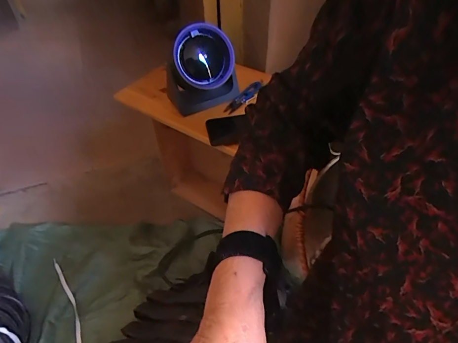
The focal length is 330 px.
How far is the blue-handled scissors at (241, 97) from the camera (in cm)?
71.3
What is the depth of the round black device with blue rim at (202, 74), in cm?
66.8
